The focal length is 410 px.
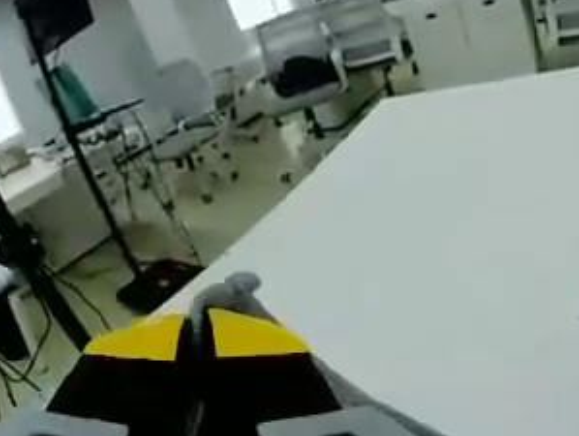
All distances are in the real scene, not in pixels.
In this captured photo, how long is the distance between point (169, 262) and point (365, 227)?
2.105 metres

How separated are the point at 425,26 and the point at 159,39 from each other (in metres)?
2.846

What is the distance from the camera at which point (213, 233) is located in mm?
2528

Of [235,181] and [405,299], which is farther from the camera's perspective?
[235,181]

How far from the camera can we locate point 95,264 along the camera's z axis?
2755mm

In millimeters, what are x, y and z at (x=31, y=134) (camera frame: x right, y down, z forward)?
(-2709, -812, 3640)

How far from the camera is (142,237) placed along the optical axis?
2.816 meters

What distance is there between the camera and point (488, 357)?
0.292 m

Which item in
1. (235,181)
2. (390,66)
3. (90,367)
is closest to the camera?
(90,367)

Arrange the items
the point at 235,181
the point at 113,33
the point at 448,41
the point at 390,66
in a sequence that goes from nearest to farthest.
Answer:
the point at 448,41
the point at 390,66
the point at 235,181
the point at 113,33

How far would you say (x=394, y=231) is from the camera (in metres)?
0.498

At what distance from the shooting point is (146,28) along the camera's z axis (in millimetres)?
3877

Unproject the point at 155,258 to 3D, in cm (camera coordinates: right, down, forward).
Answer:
(-82.9, 27.4, 249.4)

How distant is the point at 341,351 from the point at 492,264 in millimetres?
171

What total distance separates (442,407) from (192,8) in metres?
4.247

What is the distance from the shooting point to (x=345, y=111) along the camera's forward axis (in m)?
3.027

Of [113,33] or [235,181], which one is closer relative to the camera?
[235,181]

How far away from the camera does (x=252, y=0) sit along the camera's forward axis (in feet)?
16.250

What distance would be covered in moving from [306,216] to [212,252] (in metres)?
1.792

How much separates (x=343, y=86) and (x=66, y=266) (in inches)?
94.96

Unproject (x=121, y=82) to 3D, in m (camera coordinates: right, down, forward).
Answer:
(-1.912, -1.541, 4.202)

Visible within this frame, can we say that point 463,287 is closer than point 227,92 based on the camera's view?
Yes

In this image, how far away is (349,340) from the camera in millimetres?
371
